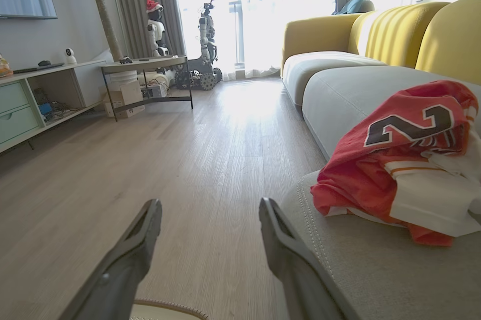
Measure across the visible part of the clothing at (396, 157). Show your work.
True size ≈ 17.0 cm
Edge pixels: (380, 105), (424, 243)
Apparent size = √((424 − 380)² + (243 − 105)²) = 145 px
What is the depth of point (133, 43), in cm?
375.6
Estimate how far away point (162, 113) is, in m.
2.456
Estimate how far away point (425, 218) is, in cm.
25.3
